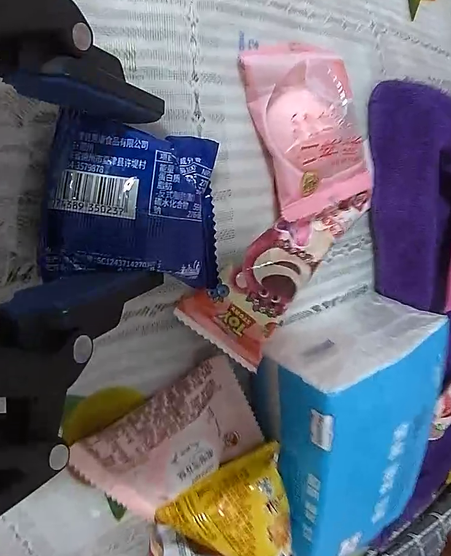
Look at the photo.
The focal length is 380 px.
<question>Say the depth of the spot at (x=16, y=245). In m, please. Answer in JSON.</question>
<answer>{"value_m": 0.105}</answer>
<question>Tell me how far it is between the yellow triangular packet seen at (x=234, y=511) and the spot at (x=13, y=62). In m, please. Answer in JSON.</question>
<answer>{"value_m": 0.176}</answer>
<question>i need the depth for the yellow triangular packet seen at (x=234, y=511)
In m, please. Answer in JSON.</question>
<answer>{"value_m": 0.146}</answer>
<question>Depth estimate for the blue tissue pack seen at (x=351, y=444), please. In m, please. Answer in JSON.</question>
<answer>{"value_m": 0.135}</answer>
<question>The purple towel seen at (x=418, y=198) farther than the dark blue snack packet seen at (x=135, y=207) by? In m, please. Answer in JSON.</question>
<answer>{"value_m": 0.063}</answer>
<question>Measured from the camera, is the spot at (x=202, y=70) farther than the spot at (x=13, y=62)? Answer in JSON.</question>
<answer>{"value": true}</answer>
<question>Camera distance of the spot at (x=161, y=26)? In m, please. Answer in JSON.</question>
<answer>{"value_m": 0.115}</answer>
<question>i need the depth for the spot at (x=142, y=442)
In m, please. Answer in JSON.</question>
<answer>{"value_m": 0.138}</answer>
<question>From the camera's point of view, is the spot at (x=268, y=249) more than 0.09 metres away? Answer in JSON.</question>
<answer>{"value": true}</answer>
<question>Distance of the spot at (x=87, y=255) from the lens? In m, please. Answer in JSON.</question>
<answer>{"value_m": 0.102}</answer>
